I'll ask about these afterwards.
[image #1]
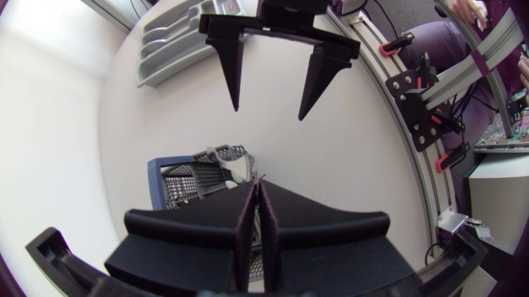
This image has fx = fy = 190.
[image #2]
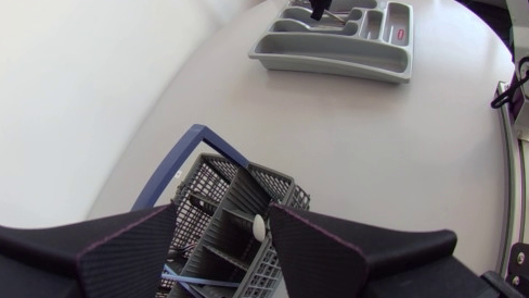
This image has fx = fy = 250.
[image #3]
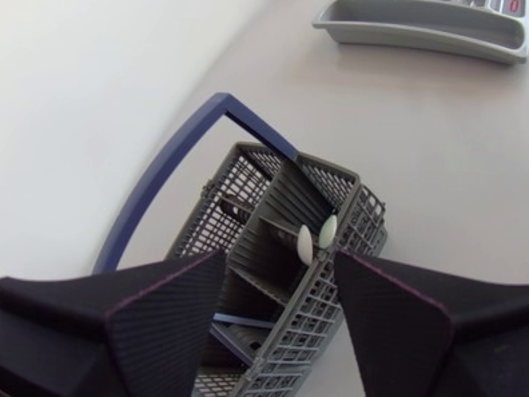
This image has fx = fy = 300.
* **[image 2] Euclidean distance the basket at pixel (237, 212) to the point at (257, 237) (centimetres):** 4.6
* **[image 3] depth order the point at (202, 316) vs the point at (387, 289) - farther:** point at (202, 316)
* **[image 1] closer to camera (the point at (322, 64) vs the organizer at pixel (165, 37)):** point at (322, 64)
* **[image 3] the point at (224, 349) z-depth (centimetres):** 26.6
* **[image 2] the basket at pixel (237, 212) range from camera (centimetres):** 27.6
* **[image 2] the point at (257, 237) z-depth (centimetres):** 24.1
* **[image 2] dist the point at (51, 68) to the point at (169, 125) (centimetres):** 36.5
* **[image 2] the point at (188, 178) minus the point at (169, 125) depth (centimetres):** -29.1
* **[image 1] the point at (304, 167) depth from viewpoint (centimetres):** 35.4
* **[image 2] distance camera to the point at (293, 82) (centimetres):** 51.8
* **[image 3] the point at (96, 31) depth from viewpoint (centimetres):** 50.5
